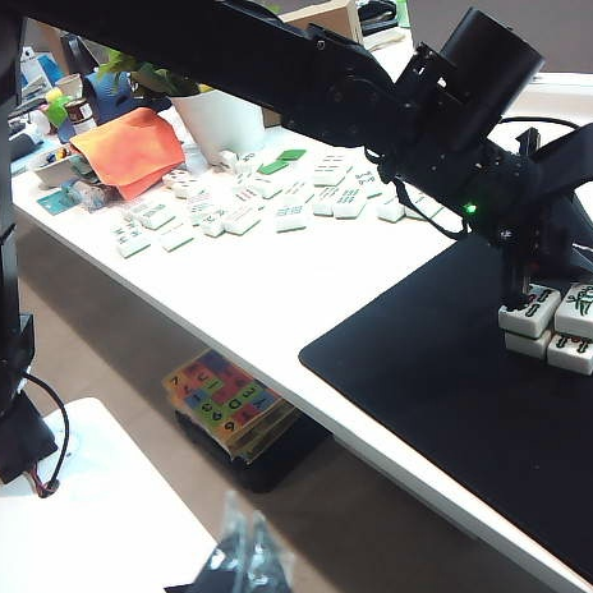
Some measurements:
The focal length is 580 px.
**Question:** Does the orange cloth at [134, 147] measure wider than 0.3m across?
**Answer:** no

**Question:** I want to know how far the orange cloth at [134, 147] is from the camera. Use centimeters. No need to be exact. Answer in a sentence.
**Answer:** The estimated depth of the orange cloth at [134, 147] from the camera is 101cm.

